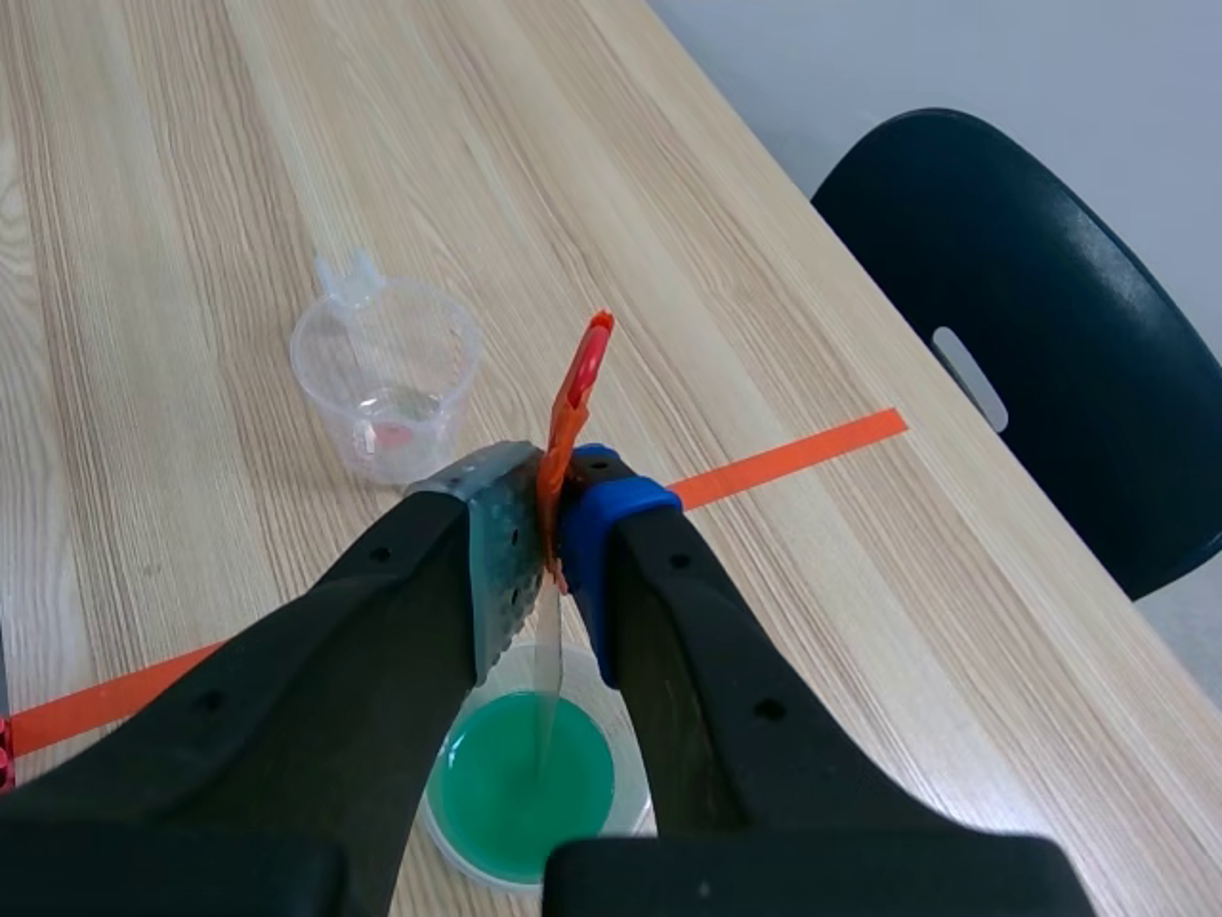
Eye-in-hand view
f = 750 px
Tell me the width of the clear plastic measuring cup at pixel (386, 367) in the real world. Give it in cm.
9
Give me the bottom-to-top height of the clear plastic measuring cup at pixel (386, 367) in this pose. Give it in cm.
8
